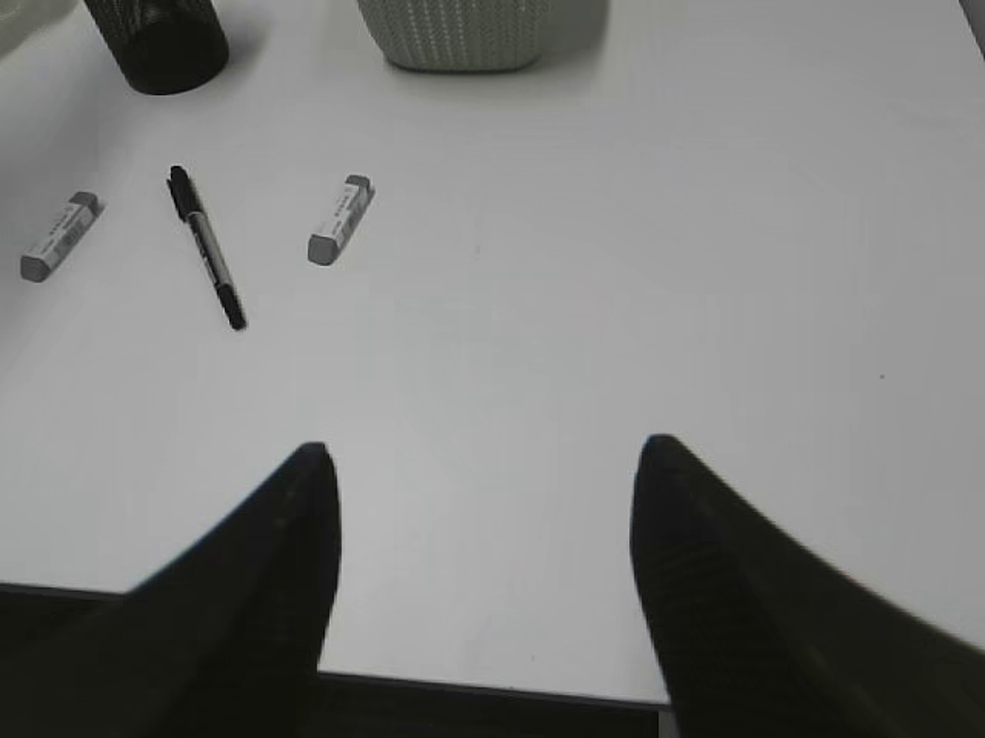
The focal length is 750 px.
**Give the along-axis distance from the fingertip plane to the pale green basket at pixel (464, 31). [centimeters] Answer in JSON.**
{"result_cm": 42.9}

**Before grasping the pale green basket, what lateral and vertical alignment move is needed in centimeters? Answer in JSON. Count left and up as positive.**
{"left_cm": 0.7, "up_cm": 5.3}

